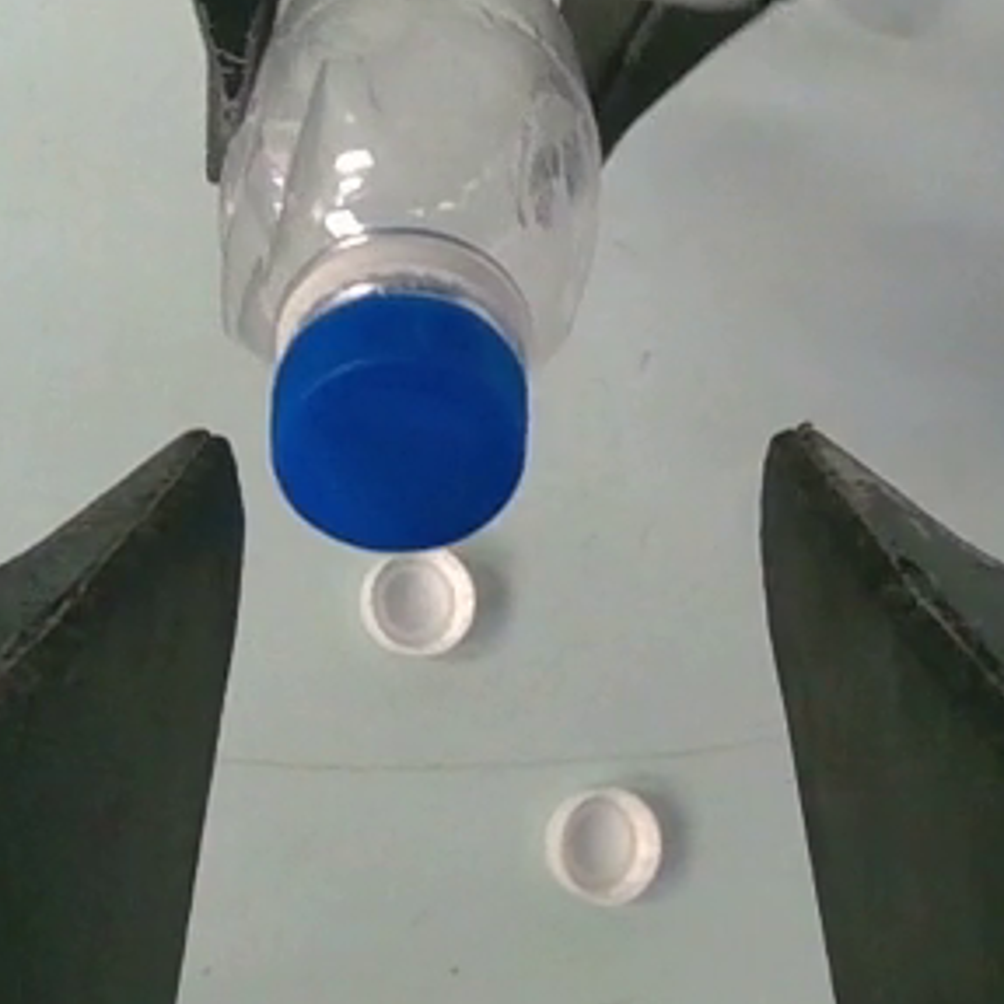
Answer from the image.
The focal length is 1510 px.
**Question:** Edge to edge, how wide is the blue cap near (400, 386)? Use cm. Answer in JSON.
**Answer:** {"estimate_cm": 2.8}

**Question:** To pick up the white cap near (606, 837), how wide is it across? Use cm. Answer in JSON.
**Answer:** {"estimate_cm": 3.2}

